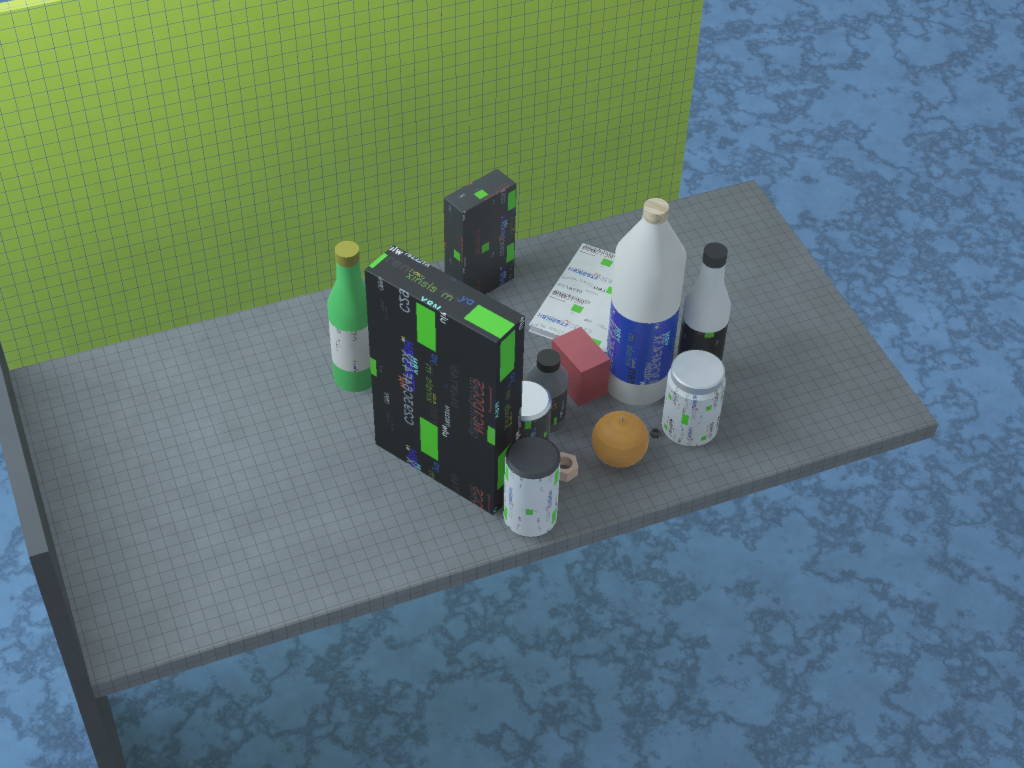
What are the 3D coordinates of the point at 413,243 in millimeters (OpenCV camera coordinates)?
(-159, -227, 2651)

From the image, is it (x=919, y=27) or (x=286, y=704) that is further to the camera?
(x=919, y=27)

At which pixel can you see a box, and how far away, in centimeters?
(481, 232), 221.5 centimeters

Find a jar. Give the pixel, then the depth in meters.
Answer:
[693,398], 2.057 meters

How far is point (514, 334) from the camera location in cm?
184.5

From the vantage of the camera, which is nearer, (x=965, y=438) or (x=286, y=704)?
(x=286, y=704)

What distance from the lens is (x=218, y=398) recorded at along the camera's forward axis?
7.118 ft

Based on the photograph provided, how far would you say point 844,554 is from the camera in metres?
3.058

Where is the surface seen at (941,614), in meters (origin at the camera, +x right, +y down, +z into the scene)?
(0.777, 0.417, 2.971)

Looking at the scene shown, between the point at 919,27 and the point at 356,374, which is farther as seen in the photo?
the point at 919,27

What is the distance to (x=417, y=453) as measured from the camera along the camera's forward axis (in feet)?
6.789

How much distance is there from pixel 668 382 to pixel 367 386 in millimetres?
403

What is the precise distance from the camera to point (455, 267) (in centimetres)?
225.1

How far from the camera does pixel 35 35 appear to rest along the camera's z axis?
2128 mm

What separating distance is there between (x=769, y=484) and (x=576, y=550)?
3.203ft

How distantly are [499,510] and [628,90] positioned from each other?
0.846 meters

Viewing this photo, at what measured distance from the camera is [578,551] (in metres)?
3.050

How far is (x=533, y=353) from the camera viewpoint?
2.236 metres

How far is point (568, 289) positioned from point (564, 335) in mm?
152
